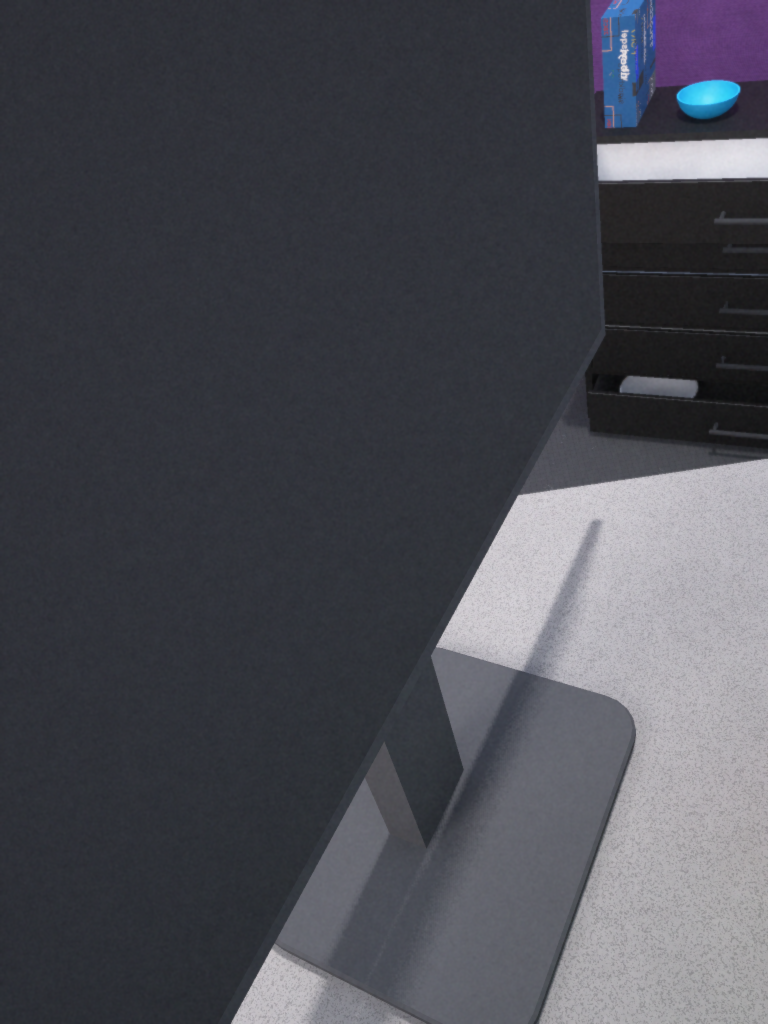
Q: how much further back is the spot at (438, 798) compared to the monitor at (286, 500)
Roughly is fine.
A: Around 22 cm.
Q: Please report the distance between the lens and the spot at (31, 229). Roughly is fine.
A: Around 20 cm.
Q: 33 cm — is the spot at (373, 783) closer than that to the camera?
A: No.
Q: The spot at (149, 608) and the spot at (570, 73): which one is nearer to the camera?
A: The spot at (149, 608).
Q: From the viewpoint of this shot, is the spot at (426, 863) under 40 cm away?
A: No.
